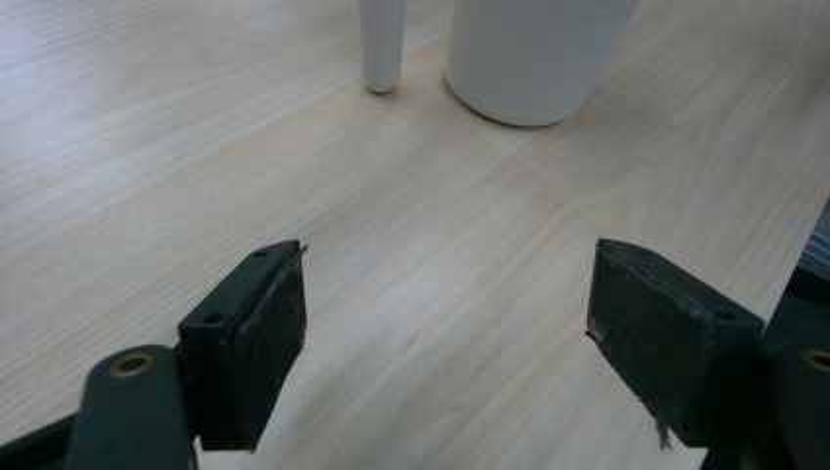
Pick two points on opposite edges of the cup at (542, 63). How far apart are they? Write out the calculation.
Actual span ~ 6.9 cm
Edges: (447, 63), (607, 63)
Apparent span = 607 - 447 = 160 px
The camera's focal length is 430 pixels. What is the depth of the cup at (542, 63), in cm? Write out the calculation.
Distance from the camera = focal length * actual span / apparent span = 430 * 6.9 / 160 = 18.5 cm
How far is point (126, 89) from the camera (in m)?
0.186
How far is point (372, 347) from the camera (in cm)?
13.0
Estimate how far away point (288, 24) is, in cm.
22.7
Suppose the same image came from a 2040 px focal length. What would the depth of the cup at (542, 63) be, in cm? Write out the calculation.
Distance from the camera = focal length * actual span / apparent span = 2040 * 6.9 / 160 = 88.0 cm
